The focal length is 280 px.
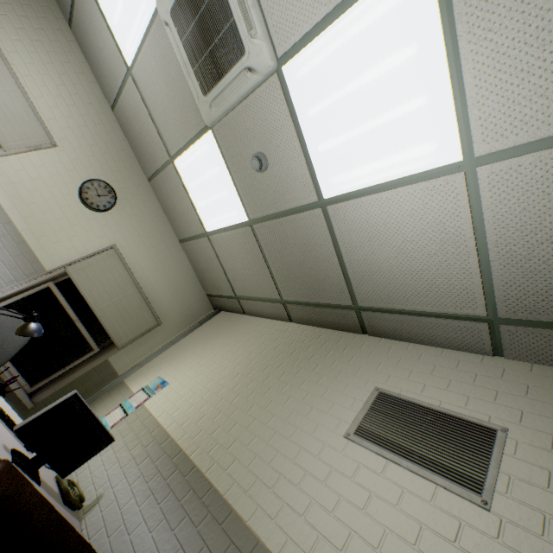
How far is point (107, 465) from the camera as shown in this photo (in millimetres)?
2334

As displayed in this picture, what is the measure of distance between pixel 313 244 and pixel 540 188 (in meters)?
1.51

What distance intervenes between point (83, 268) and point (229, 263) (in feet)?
6.22

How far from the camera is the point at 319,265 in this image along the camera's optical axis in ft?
8.51

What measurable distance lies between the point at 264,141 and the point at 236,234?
1209 millimetres

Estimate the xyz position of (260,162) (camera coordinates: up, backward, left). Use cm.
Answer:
(98, -238, 14)

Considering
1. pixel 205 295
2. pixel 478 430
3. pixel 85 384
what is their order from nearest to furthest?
pixel 478 430 < pixel 85 384 < pixel 205 295

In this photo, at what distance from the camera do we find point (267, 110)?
216 centimetres

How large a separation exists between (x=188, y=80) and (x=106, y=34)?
1.58m

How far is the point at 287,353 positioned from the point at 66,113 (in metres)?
4.10

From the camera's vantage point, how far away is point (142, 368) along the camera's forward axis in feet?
12.5

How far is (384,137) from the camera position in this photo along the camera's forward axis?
1.69 m

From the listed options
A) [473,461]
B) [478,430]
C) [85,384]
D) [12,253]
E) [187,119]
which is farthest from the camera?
[85,384]

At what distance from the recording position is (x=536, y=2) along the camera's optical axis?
1087 millimetres

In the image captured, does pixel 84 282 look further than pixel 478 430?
Yes

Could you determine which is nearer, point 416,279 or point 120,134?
point 416,279

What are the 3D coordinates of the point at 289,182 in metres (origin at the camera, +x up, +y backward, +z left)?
(0.80, -2.35, -0.11)

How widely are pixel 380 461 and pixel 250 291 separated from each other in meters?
2.50

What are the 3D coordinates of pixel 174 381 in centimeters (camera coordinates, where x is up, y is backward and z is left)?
(-120, -316, 116)

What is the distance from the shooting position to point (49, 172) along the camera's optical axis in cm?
345

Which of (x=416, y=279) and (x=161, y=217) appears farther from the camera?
(x=161, y=217)

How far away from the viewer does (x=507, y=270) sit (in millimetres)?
1589

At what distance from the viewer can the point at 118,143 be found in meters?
3.95
